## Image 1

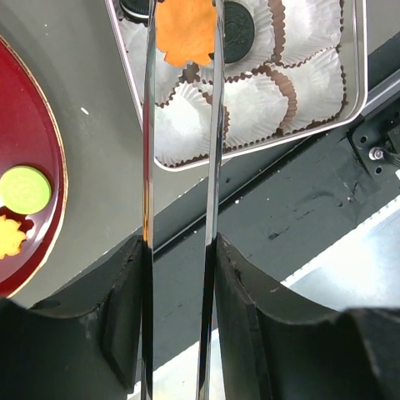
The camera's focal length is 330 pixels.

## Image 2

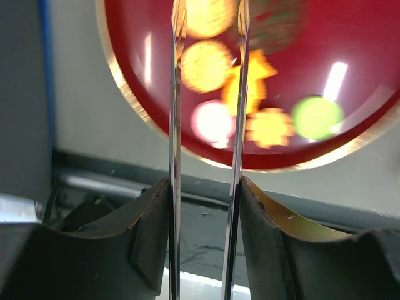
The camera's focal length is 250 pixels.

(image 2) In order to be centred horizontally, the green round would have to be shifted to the left.
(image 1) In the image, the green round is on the left.
